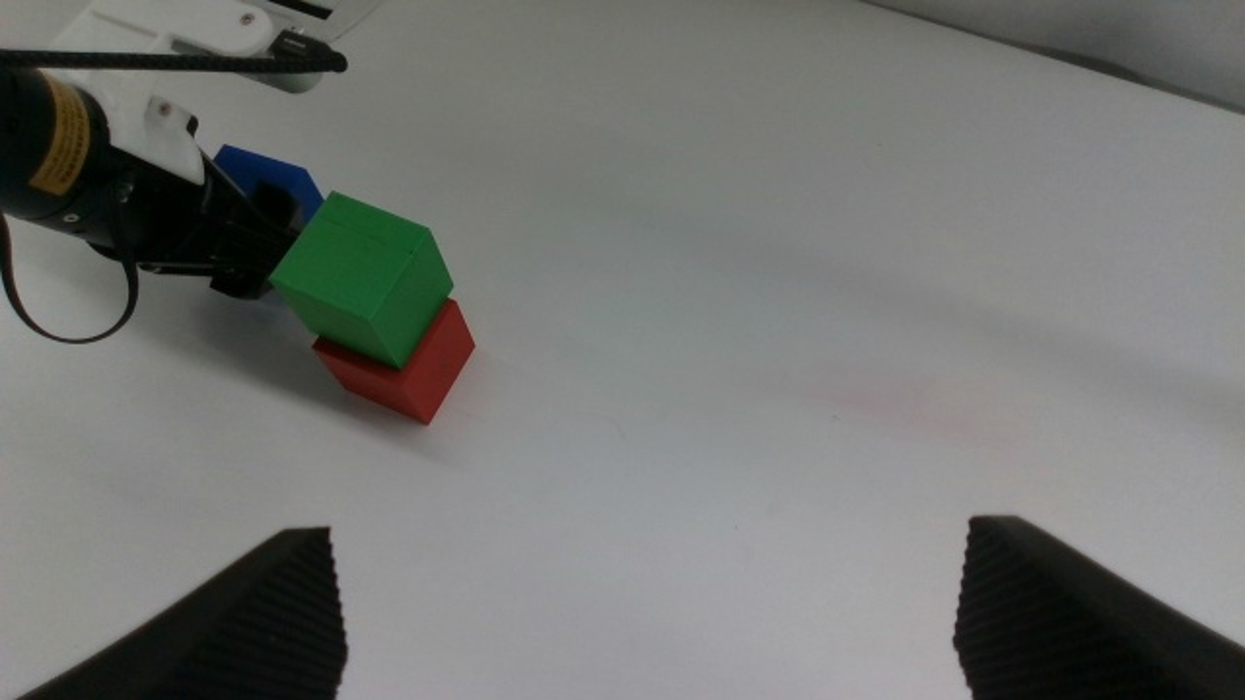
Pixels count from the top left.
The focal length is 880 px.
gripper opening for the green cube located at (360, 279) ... 6.9 centimetres.
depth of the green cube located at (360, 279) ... 38.2 centimetres.
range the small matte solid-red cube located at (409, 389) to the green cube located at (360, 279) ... 6.4 centimetres.
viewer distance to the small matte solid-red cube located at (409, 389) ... 42.1 centimetres.
